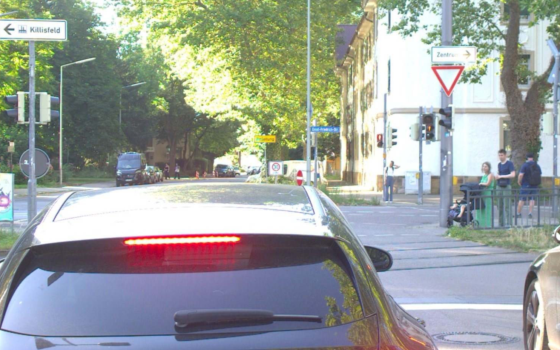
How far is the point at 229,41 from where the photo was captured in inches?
2576

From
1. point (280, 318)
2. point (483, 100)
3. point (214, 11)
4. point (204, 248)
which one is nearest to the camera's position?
point (280, 318)

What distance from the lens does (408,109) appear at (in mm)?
58785

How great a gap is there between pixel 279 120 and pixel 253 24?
15.5 feet

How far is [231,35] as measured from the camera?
207 ft

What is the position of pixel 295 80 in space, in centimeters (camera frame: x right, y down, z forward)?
(82, -481, 6640)

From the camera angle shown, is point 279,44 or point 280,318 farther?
point 279,44

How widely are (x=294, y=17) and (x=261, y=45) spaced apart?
3.80 meters

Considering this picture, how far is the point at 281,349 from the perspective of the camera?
3.79m

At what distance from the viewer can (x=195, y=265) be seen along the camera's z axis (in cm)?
415

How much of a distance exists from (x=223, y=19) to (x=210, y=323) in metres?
59.9

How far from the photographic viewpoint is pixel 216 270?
4.11 metres

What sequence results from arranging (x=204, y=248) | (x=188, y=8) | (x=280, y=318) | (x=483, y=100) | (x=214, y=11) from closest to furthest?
1. (x=280, y=318)
2. (x=204, y=248)
3. (x=483, y=100)
4. (x=214, y=11)
5. (x=188, y=8)

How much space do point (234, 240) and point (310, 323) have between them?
0.44 meters

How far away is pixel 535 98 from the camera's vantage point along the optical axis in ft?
154

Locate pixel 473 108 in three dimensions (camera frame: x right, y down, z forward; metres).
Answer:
(8.74, -2.97, 58.60)

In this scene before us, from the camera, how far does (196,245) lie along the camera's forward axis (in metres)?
4.07

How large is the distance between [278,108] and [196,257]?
5885cm

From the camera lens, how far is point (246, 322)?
385 centimetres

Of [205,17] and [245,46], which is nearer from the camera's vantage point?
[205,17]

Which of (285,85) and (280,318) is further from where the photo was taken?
(285,85)

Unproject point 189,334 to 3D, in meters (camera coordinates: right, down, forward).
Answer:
(-0.26, 0.46, 3.74)

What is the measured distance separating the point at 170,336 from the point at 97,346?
9.1 inches
